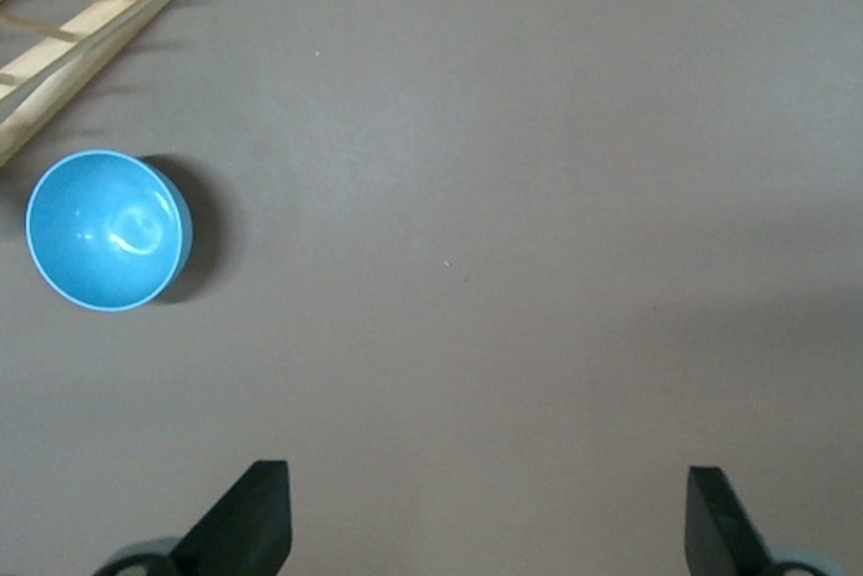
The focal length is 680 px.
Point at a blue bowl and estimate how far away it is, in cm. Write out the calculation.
Location: (107, 221)
Edge pixels: (48, 170), (165, 287)
Size in pixels = √((165 - 48)² + (287 - 170)²) = 165 px
Physical size ≈ 13.3 cm
Depth = focal length × physical size / size in pixels = 680 × 13.3 / 165 = 54.8 cm
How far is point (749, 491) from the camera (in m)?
0.62
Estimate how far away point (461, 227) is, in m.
0.60
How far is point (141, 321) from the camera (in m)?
0.62
